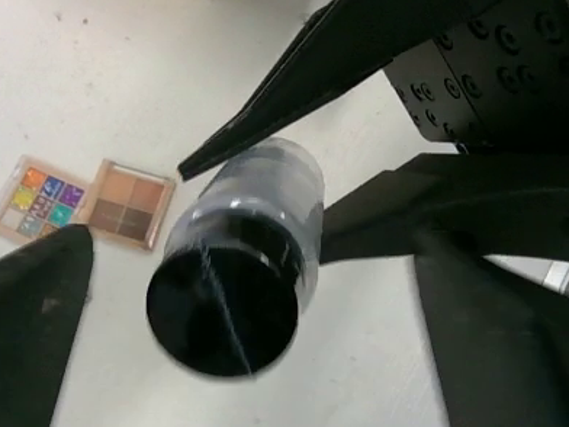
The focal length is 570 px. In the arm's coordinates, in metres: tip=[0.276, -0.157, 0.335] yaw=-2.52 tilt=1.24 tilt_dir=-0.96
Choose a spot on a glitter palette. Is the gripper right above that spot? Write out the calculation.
Glitter palette: at (41, 201)
Spot straight below the gripper: (250, 238)
Offset right in the picture ≈ -0.189 m
Offset up in the picture ≈ 0.114 m
Picture right, in the arm's axes = (cos(yaw), sin(yaw)) = (cos(-2.52), sin(-2.52)) = (-0.813, -0.582)
Picture up, in the arm's axes = (-sin(yaw), cos(yaw)) = (0.582, -0.813)
Move = offset right · picture right + offset up · picture up = -0.189 · (-0.813, -0.582) + 0.114 · (0.582, -0.813) = (0.220, 0.017) m
Goal = tip + move = (0.276, -0.157) + (0.220, 0.017) = (0.496, -0.140) m
Distance to move = √(0.220² + 0.017²) = 0.221 m
Lined up (within 0.02 m)? 0.221 ≥ 0.02, so no
